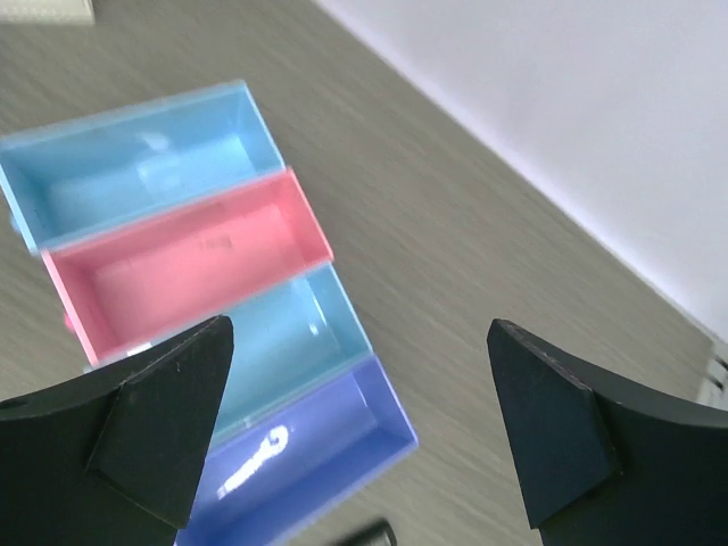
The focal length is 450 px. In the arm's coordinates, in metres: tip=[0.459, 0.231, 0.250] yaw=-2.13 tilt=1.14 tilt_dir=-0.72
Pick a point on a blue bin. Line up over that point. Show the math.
Blue bin: at (84, 176)
Where the gripper would land: (265, 355)
Gap right in the image ≈ -0.146 m
Gap up in the image ≈ 0.130 m
Image right, in the arm's axes = (cos(yaw), sin(yaw)) = (cos(-2.13), sin(-2.13)) = (-0.531, -0.848)
Image up, in the arm's axes = (-sin(yaw), cos(yaw)) = (0.848, -0.531)
Move = gap right × image right + gap up × image up = -0.146 × (-0.531, -0.848) + 0.130 × (0.848, -0.531) = (0.188, 0.055) m
Target = tip + move = (0.459, 0.231) + (0.188, 0.055) = (0.647, 0.286) m
Distance to move = √(0.188² + 0.055²) = 0.196 m
Lined up before moving (within 0.02 m)? 0.196 ≥ 0.02, so no
